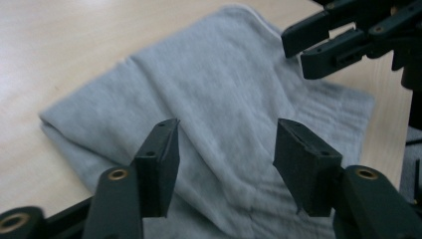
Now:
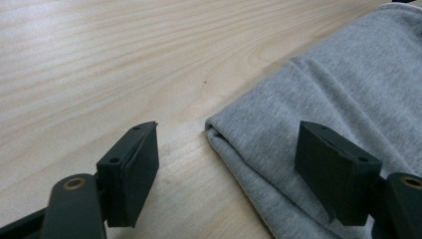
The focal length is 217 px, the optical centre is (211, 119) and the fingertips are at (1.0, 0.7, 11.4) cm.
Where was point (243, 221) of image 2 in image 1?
[69, 188]
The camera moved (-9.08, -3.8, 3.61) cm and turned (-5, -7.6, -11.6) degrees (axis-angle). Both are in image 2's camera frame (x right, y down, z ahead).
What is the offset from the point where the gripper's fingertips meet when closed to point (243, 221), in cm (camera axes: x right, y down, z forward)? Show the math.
Match in image 1: (69, 188)
Lens distortion: small
With the camera's turn undone = (69, 188) rotated by (5, 7.6, 11.6) degrees = (101, 139)
Shift in x = 101 - 243 = -142 px
Pixels from centre = 101 - 211 = -110 px
Depth = (focal length * move right - pixels from centre * move ahead) / shift = (217 * (-9.08) - (-110) * 3.61) / (-142) = (-1970.36 - (-397.1)) / (-142) = -1573.26 / (-142) = 11.1 cm
Right of the camera = (x - centre x) * depth / focal length = (243 - 211) * 11.1 / 217 = 1.6 cm
Down from the camera = (y - centre y) * depth / focal length = (221 - 119) * 11.1 / 217 = 5.2 cm
From the fingertips = (right, down, depth) - fingertips = (1.6, 5.2, 11.1) - (1.0, 0.7, 11.4) = (0.6, 4.5, -0.3) cm
If I closed now, would that point be between the fingertips? no
